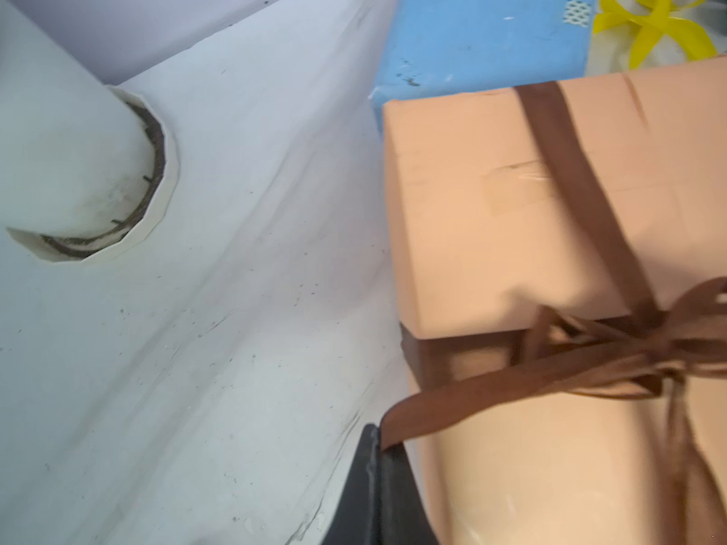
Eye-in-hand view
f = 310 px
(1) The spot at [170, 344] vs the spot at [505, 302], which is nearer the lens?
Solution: the spot at [505, 302]
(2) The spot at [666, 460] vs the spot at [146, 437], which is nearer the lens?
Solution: the spot at [666, 460]
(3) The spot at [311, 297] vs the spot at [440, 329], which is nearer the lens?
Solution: the spot at [440, 329]
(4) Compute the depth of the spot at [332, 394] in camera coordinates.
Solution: 24.9cm
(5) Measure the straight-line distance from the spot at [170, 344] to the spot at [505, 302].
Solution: 27.8cm
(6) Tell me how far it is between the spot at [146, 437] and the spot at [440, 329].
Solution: 27.7cm
